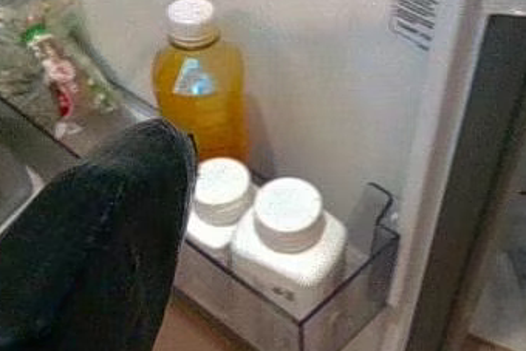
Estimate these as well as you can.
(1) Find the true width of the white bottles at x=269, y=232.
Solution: 6.6 centimetres
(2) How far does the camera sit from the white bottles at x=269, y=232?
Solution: 37.2 centimetres
